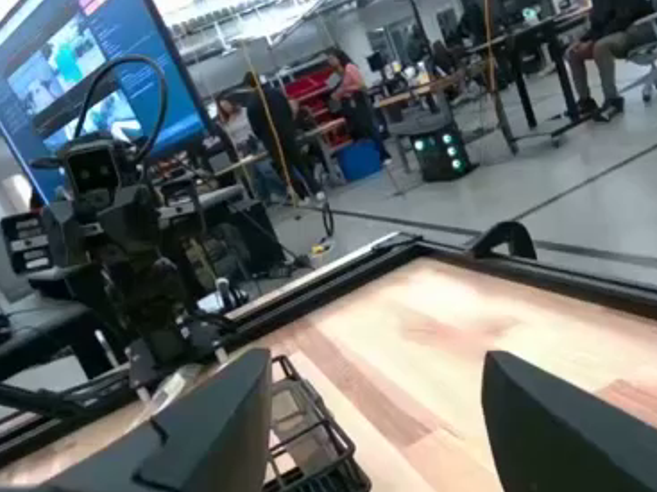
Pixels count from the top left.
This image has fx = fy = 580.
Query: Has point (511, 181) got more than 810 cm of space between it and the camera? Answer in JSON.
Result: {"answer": false}
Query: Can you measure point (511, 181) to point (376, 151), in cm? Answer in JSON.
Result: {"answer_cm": 188.3}
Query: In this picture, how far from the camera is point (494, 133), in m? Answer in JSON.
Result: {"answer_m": 5.683}
